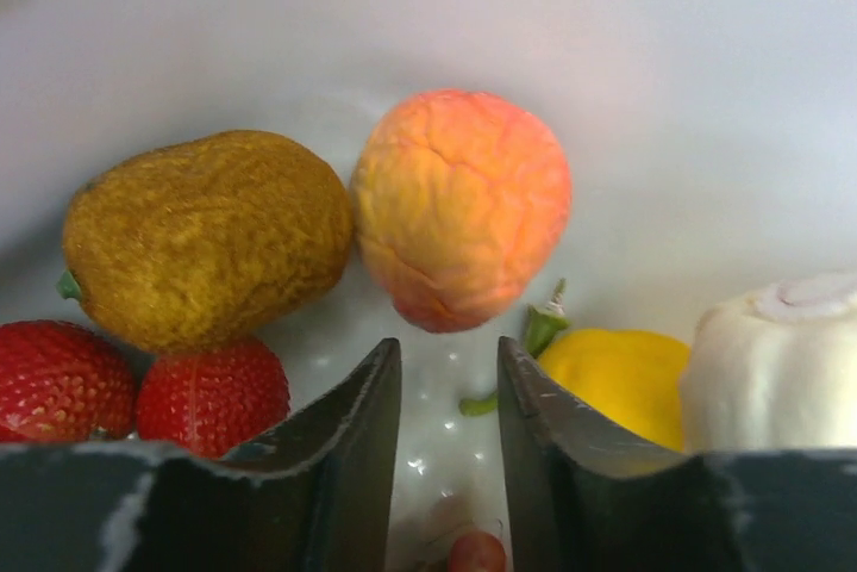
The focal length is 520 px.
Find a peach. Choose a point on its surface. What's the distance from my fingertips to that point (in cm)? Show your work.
Where the fingertips would meet: at (448, 352), depth ≈ 14.9 cm
Peach: at (462, 181), depth ≈ 12.8 cm
Forward = object depth - fingertip depth = 12.8 - 14.9 = -2.1 cm
Right of the fingertips ≈ 0.4 cm
Down from the fingertips ≈ -4.5 cm
Straight-line distance = √(forward² + right² + down²) = √((-2.1)² + 0.4² + (-4.5)²) = 5.0 cm
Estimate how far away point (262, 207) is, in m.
0.121
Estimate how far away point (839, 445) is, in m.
0.086
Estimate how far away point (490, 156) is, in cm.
12.9
